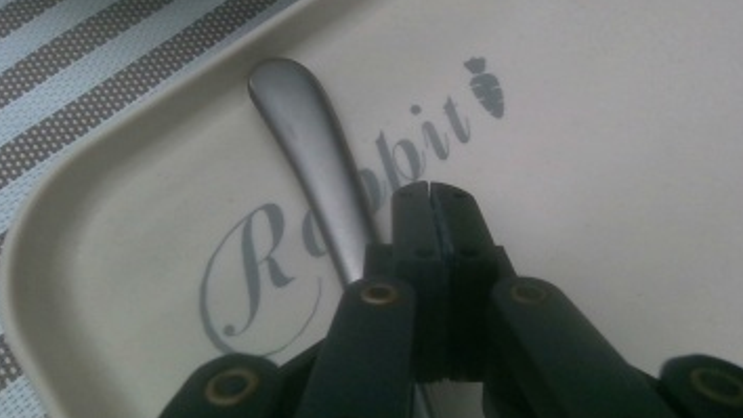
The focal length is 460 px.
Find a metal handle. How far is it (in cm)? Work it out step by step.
Location: (307, 152)
Edge pixels: (299, 177), (350, 152)
Apparent size = √((350 - 299)² + (177 - 152)²) = 57 px
Real size ≈ 1.4 cm
Distance = focal length · real size / apparent size = 460 · 1.4 / 57 = 11.3 cm
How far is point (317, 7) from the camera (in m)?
0.126
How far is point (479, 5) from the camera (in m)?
0.137
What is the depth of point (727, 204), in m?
0.117
